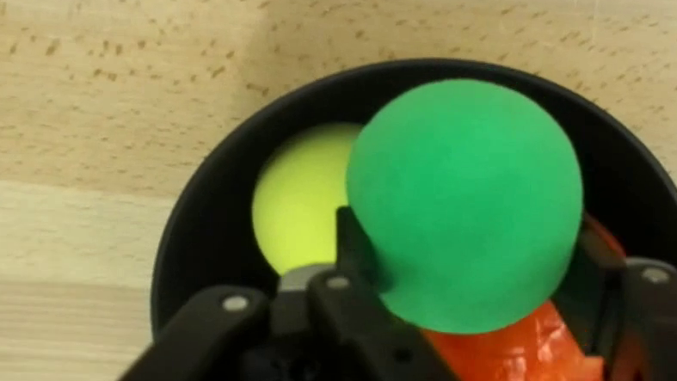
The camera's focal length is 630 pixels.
Q: How far away from the viewer does the shiny red fruit @ <516, 353> sit? No need to be exact.
A: 183 mm
Q: Let me know the depth of the spot at <349, 287>. No need to be exact.
A: 118 mm
Q: Judging from the image, how far is the spot at <361, 261> from the shiny red fruit @ <516, 353>? No need to be exact.
A: 75 mm
Q: Please compare the spot at <248, 303> and the spot at <13, 147> and say which is nearer to the camera.
A: the spot at <248, 303>
